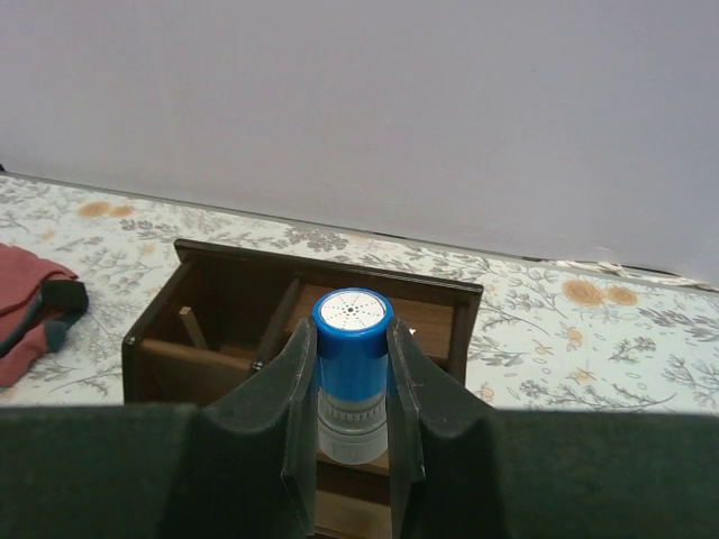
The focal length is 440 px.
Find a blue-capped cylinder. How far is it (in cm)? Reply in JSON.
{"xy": [353, 317], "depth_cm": 14.1}
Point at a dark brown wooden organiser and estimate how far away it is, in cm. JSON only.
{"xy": [226, 313], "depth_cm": 31.7}
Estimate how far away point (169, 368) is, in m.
0.251
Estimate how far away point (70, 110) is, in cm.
58.6
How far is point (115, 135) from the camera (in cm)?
59.2
